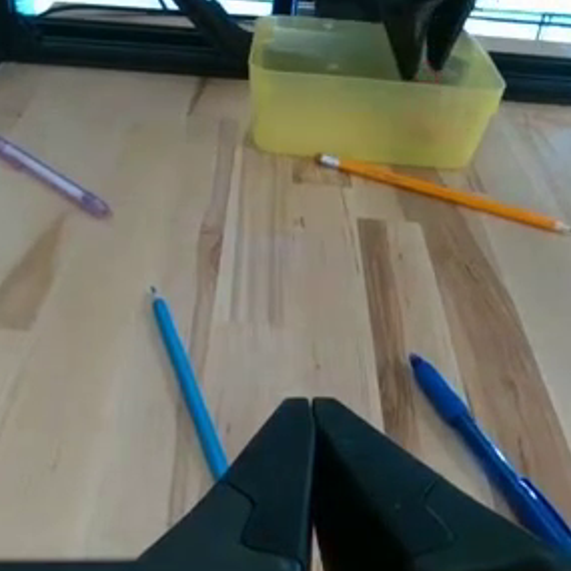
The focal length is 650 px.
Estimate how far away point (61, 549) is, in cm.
25.0
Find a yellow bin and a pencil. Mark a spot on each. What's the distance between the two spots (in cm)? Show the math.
Yellow bin: at (337, 109), depth ≈ 47.0 cm
Pencil: at (377, 173), depth ≈ 47.5 cm
Offset in the image plane ≈ 5.4 cm
Depth offset = 47.5 - 47.0 = 0.5 cm
Straight-line distance = √(offset in the image plane² + depth offset²) = √(5.4² + 0.5²) = 5.4 cm
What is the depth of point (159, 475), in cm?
27.8
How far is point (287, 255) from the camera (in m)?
0.401
